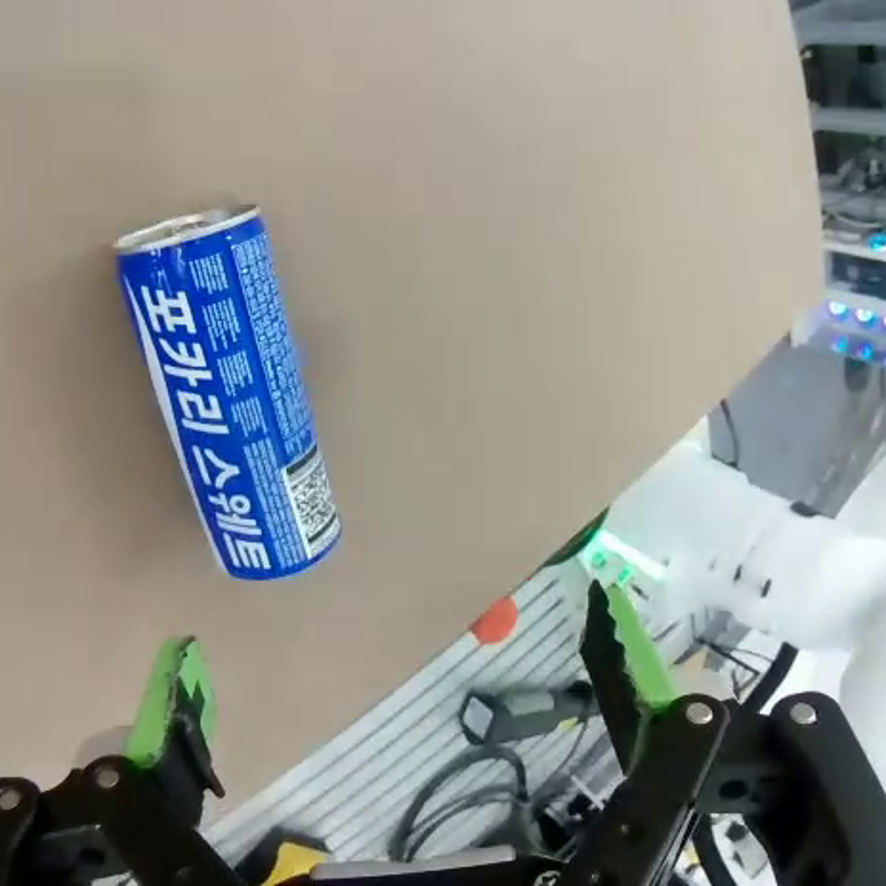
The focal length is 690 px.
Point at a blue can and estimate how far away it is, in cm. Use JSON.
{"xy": [232, 417], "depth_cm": 22.3}
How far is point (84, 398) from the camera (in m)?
0.245
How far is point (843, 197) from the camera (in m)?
1.707
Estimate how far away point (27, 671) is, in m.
0.264
